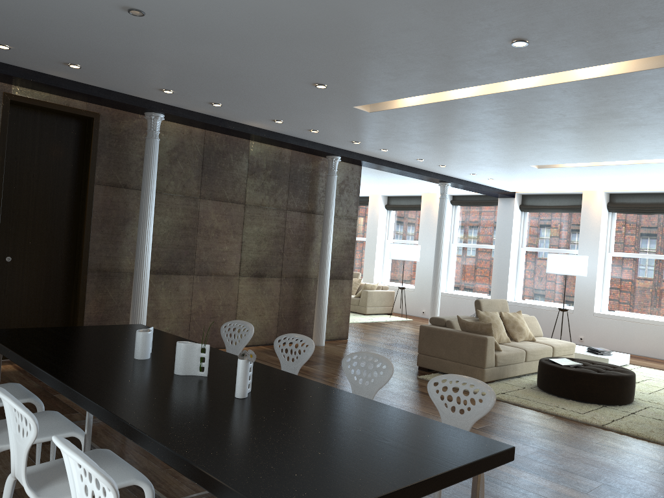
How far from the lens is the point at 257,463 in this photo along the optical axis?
197cm

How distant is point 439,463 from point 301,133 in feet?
20.1

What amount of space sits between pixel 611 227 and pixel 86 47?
32.7ft

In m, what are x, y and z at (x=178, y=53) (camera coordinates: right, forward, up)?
(-1.27, 4.76, 1.62)

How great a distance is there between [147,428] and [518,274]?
1137 cm

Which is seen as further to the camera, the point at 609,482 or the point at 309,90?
the point at 309,90

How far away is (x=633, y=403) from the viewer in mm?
6494

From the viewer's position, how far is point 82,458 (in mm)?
1657

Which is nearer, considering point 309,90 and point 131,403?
point 131,403

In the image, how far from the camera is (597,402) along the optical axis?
6.27 m

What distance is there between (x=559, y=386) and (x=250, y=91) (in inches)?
184

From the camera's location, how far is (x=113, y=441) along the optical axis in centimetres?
407

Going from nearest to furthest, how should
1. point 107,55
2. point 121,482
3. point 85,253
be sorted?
point 121,482, point 107,55, point 85,253

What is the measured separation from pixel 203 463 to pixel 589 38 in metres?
3.51

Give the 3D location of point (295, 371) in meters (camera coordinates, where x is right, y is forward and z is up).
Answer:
(-0.26, 4.14, -0.88)

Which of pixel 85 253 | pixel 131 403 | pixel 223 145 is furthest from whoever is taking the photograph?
pixel 223 145

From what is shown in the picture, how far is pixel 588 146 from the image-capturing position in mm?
7103

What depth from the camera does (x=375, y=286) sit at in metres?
13.6

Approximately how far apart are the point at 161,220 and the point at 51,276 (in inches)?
54.9

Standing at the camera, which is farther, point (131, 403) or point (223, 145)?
point (223, 145)

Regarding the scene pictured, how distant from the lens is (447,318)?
7.61 m

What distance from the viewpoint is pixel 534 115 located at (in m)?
5.80

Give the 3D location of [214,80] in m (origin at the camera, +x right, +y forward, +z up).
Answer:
(-1.11, 5.47, 1.61)
